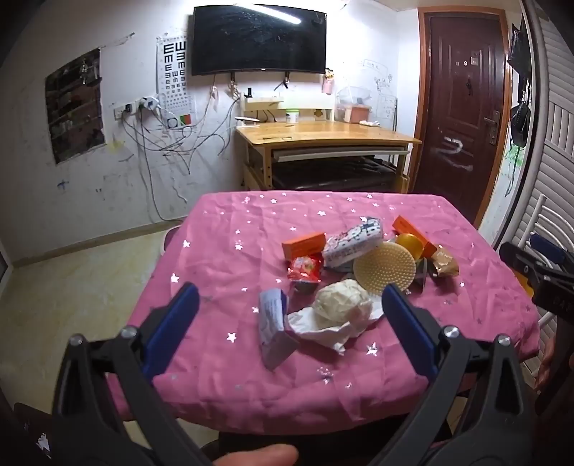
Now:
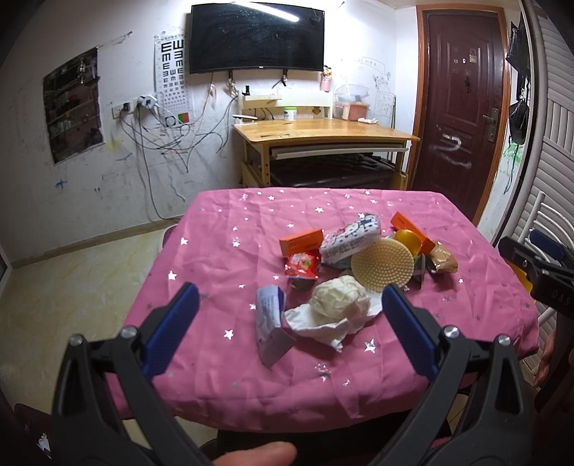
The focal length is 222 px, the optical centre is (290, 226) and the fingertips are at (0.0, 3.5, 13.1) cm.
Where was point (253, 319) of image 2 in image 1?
[255, 322]
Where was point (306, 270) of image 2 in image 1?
[309, 273]
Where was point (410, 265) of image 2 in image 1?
[411, 268]
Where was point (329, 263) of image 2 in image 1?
[332, 266]
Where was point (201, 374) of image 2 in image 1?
[204, 377]
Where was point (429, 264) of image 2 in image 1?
[430, 267]
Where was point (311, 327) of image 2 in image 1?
[314, 330]
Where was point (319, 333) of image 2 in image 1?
[322, 336]
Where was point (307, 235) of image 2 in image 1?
[310, 238]
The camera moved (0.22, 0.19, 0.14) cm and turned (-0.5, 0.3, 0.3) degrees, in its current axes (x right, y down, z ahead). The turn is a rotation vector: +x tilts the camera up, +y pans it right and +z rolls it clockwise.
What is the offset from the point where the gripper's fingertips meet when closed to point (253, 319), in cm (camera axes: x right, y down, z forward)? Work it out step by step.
In image 1: (255, 322)
Lens distortion: small
Corrected for the turn = (255, 322) rotated by (0.5, -0.3, -0.3) degrees = (254, 320)
Parallax in x = 254 - 253 = 1 px, too small to triangulate
Depth by eye ≈ 20.5 cm
Right of the camera ≈ -3.7 cm
Down from the camera ≈ 9.3 cm
From the fingertips = (right, down, depth) - fingertips = (-3.7, 9.3, 20.5) - (0.0, 3.5, 13.1) = (-3.7, 5.8, 7.4) cm
Between the fingers? no
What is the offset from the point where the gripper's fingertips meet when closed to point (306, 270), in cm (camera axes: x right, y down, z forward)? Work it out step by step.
In image 1: (309, 273)
Lens distortion: small
Corrected for the turn = (309, 273) rotated by (0.5, -0.3, -0.3) degrees = (308, 271)
Parallax in x = 308 - 306 = 2 px, too small to triangulate
Depth by eye ≈ 22.7 cm
Right of the camera = (x - centre x) × depth / focal length = (306 - 290) × 22.7 / 222 = 1.6 cm
Down from the camera = (y - centre y) × depth / focal length = (270 - 226) × 22.7 / 222 = 4.5 cm
From the fingertips = (right, down, depth) - fingertips = (1.6, 4.5, 22.7) - (0.0, 3.5, 13.1) = (1.6, 1.0, 9.6) cm
Between the fingers? no
